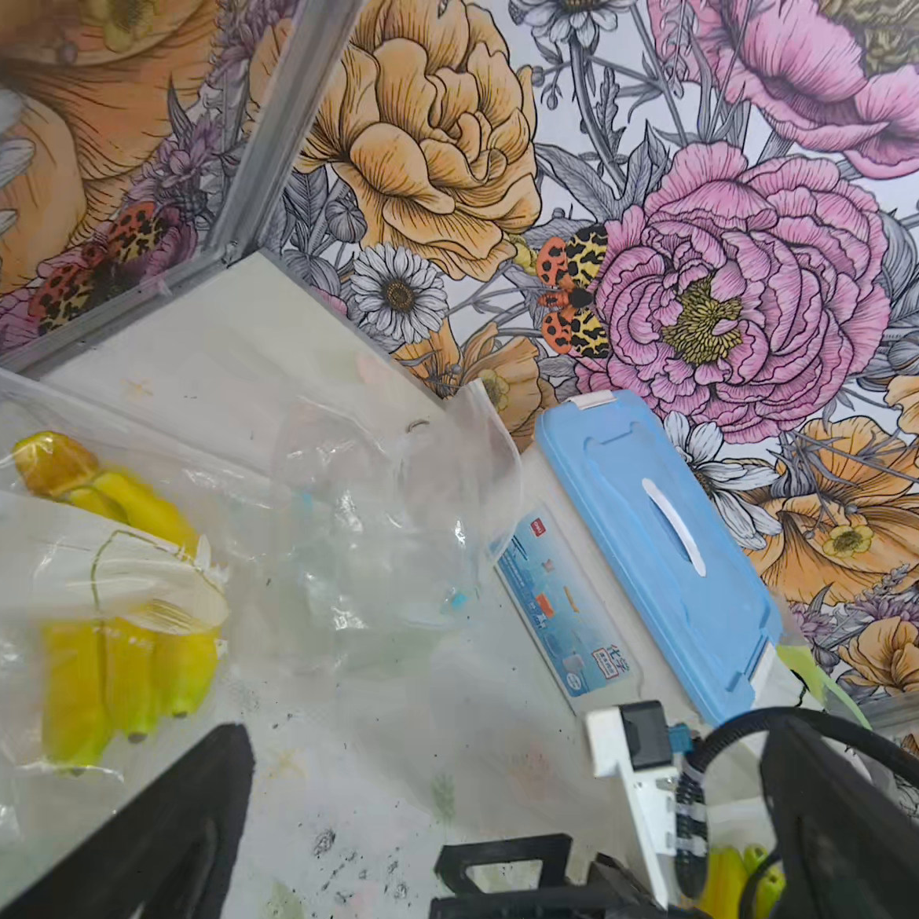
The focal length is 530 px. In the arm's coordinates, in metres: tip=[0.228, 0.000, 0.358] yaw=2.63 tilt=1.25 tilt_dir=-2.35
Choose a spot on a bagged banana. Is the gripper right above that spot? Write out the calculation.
Bagged banana: pixel (118, 662)
Going straight down, the gripper lands at: (147, 869)
Error right in the picture ≈ -0.058 m
Error up in the picture ≈ 0.085 m
Picture right, in the arm's axes = (cos(yaw), sin(yaw)) = (cos(2.63), sin(2.63)) = (-0.872, 0.490)
Picture up, in the arm's axes = (-sin(yaw), cos(yaw)) = (-0.490, -0.872)
Move = error right × picture right + error up × picture up = -0.058 × (-0.872, 0.490) + 0.085 × (-0.490, -0.872) = (0.009, -0.103) m
New position = tip + move = (0.228, 0.000) + (0.009, -0.103) = (0.237, -0.103) m
Distance to move = √(0.009² + (-0.103)²) = 0.103 m
Lined up (within 0.02 m)? 0.103 ≥ 0.02, so no
